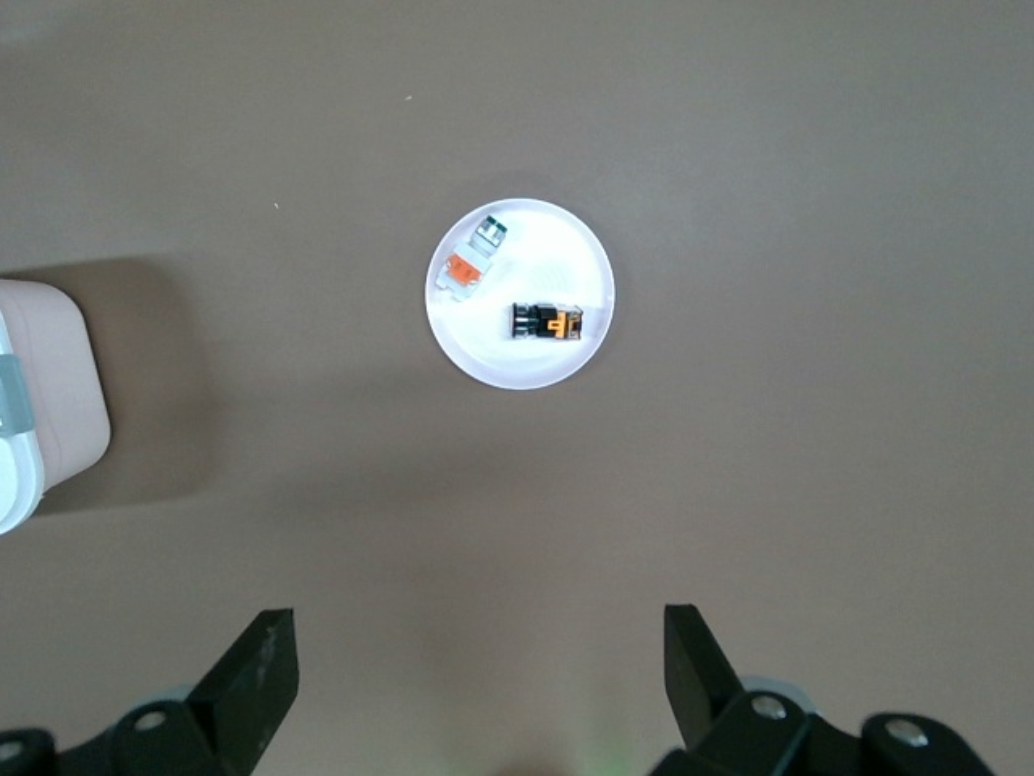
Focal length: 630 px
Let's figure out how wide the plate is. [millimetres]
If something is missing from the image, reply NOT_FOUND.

186 millimetres.

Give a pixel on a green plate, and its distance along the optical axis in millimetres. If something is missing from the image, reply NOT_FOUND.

NOT_FOUND

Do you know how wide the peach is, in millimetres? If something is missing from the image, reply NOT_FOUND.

NOT_FOUND

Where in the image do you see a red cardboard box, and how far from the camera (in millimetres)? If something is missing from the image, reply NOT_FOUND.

NOT_FOUND

